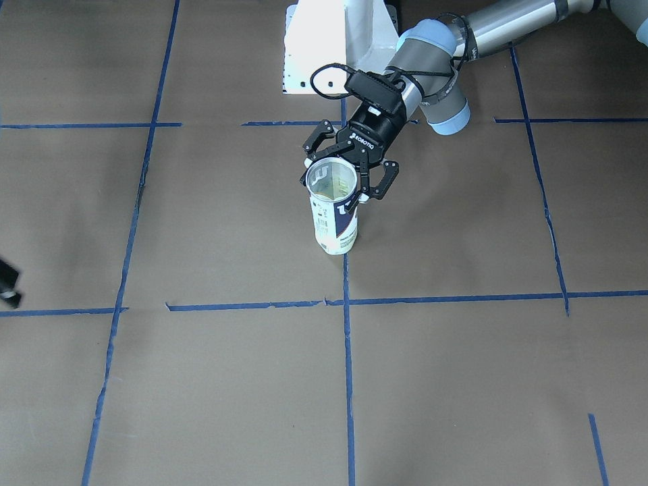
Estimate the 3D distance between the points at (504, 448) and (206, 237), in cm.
63.9
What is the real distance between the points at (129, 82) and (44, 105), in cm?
17.5
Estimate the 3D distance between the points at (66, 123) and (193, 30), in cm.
34.6
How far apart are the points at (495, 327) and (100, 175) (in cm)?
81.4
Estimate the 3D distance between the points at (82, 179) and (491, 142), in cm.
83.0
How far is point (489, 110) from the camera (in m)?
1.023
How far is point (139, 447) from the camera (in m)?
0.725
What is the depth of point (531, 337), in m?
0.821
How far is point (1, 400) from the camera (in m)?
0.745
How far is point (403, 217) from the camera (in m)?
0.914
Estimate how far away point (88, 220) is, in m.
0.879
